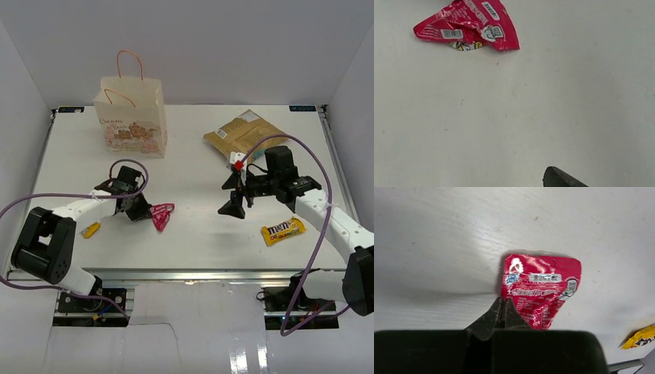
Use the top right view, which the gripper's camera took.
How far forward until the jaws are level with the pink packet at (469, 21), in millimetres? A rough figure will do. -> about 226 millimeters
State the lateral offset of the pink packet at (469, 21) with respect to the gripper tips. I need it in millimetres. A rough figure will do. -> 3 millimeters to the right
